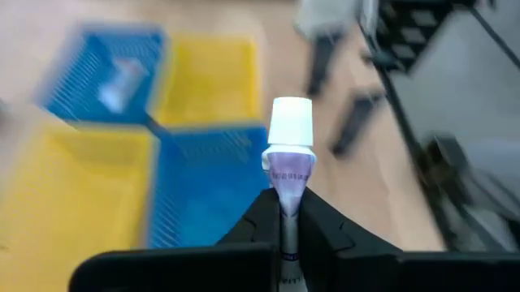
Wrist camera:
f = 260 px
what depth is the cap at
(Unit: mm) Return JSON. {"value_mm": 101}
I'm about to grab the cap. How wide is it? (Unit: mm) Return JSON. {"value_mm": 16}
Which one is more distant from the lens: the white printed toiletry tube located at (118, 89) or the blue basket located at (210, 175)? Return JSON. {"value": "white printed toiletry tube"}
